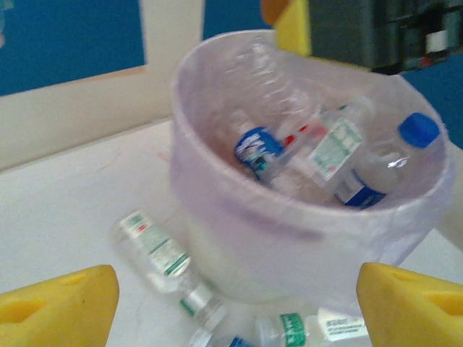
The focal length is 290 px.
Turn the image upside down: which of the blue-capped bottle at (391,155) or the green-labelled bottle at (153,247) would now appear higher?
The green-labelled bottle.
To hold on to the blue-capped bottle at (391,155) for as long as possible while panning, which way should the camera go, left or right?
Right.
If the green-labelled bottle at (153,247) were pushed straight away from the blue-capped bottle at (391,155), which way would it move from the camera's view, left or right?
Left.
